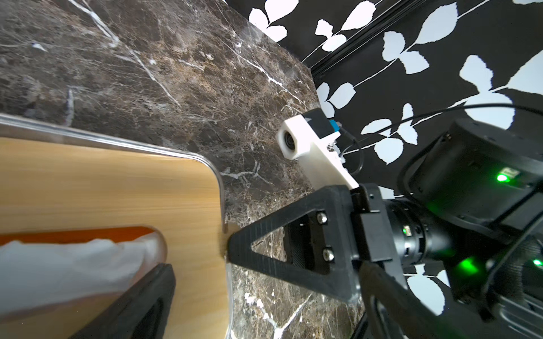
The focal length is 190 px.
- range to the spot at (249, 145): 13 inches
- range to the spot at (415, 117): 22 inches
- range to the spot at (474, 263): 6 inches
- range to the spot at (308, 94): 24 inches
